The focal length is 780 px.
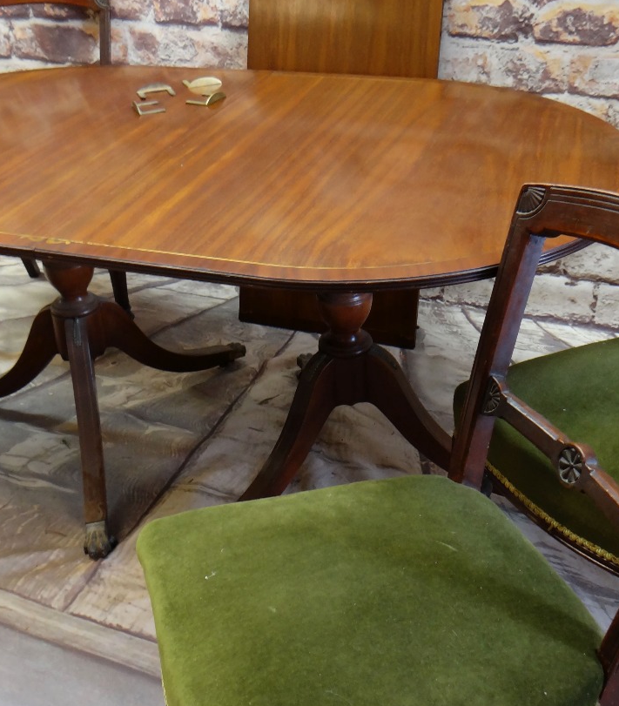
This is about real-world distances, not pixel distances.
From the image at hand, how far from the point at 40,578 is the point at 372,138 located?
3.36ft

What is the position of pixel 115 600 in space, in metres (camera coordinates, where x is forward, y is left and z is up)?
(1.42, 0.36, -0.45)

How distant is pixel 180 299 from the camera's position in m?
2.51

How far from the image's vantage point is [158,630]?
33.5 inches

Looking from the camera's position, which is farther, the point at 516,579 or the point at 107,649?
the point at 107,649

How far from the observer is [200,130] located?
4.74 ft

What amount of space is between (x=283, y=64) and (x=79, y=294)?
873 millimetres

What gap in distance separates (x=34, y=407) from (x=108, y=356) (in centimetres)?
29

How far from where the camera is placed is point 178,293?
255 centimetres

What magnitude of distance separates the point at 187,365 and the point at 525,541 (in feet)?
4.18

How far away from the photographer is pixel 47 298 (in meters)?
2.49

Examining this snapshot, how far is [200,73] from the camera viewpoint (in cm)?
183

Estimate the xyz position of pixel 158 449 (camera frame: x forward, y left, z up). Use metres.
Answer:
(1.82, 0.35, -0.23)

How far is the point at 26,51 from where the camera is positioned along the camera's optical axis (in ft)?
8.08

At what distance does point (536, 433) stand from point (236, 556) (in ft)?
1.24

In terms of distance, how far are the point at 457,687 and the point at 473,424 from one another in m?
0.36

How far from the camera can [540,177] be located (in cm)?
120

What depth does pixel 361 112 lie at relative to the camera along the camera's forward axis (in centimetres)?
153

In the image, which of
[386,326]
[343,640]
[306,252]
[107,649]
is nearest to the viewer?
[343,640]

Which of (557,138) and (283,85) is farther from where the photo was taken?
(283,85)

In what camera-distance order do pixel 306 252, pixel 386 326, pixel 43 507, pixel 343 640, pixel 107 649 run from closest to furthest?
pixel 343 640, pixel 306 252, pixel 107 649, pixel 43 507, pixel 386 326

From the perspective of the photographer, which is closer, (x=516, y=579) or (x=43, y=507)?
(x=516, y=579)

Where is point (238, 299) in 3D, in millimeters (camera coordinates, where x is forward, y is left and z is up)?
(2495, 229, 170)
